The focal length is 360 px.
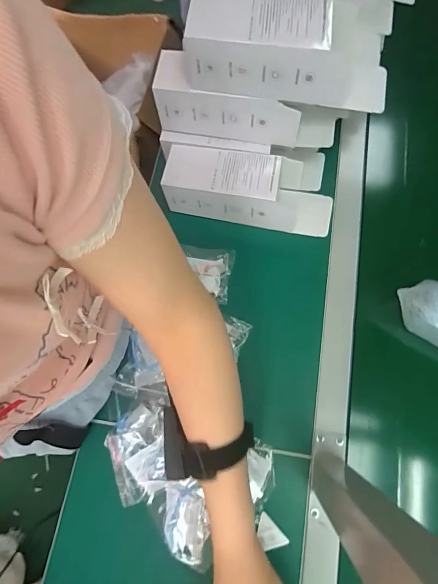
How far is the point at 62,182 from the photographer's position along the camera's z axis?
155mm

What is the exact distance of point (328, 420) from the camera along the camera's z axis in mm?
469

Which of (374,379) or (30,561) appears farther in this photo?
(30,561)

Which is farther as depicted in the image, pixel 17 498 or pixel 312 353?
pixel 17 498

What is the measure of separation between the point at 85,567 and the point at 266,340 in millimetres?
372

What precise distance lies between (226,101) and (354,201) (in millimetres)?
247

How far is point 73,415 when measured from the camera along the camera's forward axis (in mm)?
422

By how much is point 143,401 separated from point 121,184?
1.159ft

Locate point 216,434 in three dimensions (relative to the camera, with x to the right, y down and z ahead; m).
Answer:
(0.000, 0.122, 0.317)

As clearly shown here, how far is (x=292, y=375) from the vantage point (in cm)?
52.0

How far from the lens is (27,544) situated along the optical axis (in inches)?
44.75

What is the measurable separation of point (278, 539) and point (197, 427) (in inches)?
8.87

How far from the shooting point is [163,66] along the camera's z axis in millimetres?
468

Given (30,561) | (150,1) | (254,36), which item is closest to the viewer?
(254,36)

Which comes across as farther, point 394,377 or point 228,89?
point 394,377

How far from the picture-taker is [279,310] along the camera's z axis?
1.751 feet

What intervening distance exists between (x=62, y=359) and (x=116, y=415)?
0.664 ft

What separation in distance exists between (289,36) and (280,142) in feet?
0.433

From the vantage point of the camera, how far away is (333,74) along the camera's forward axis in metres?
0.400

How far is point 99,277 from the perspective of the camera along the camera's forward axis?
0.223 meters

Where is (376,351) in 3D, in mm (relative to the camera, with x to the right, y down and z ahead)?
(314, 117, 684)

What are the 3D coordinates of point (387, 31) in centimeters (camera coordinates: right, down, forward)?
(23.3, -35.9, 45.7)

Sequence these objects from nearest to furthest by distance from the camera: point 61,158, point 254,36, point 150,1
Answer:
point 61,158
point 254,36
point 150,1
